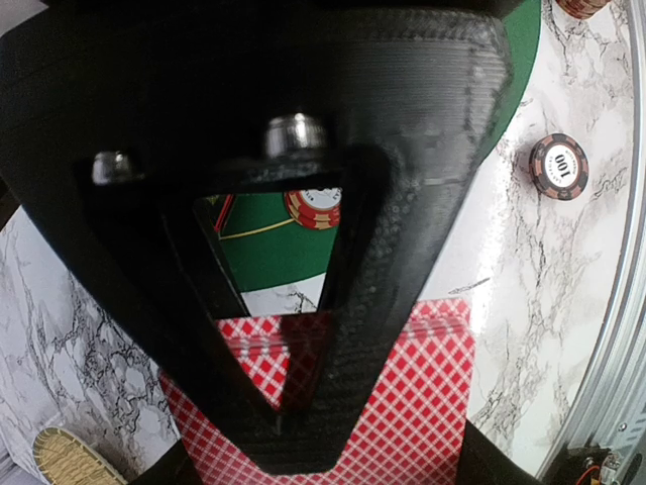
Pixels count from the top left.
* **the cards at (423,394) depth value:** 0.064 m
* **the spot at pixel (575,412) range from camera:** 0.213 m
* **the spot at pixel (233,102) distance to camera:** 0.031 m
